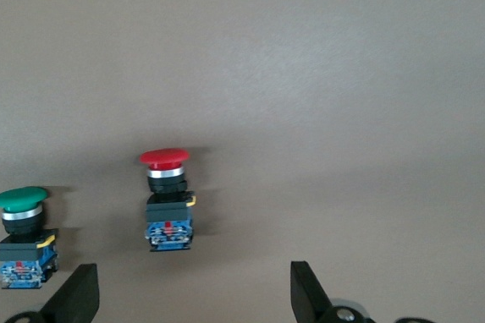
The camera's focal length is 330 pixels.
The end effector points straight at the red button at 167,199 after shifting 1 in to the left and 0 in up.
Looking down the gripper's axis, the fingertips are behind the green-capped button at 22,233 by 4 in.
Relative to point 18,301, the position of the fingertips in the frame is higher.
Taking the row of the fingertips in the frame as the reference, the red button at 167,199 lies above it.
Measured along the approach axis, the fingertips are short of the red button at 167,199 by 4 in.
